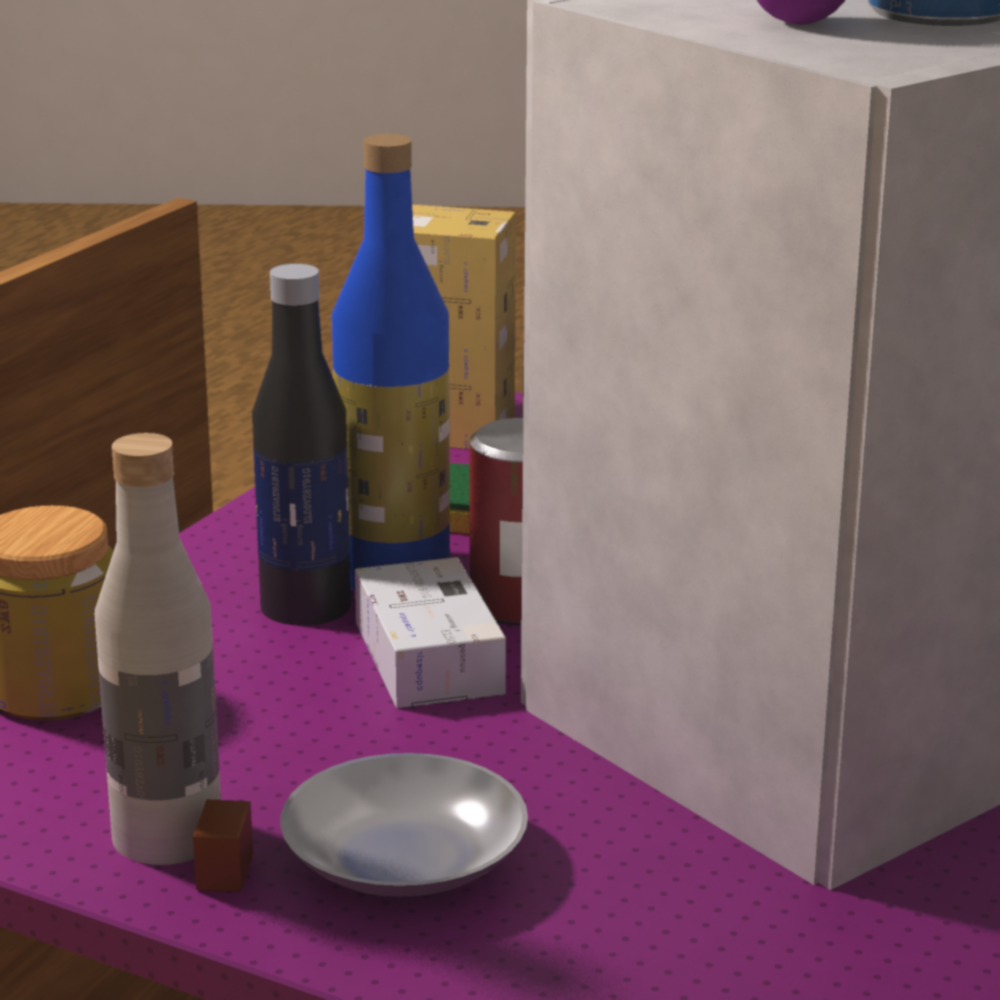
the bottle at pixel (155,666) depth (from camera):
3.8 feet
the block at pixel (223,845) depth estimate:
3.8 feet
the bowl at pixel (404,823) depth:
4.1 feet
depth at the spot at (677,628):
4.0 feet
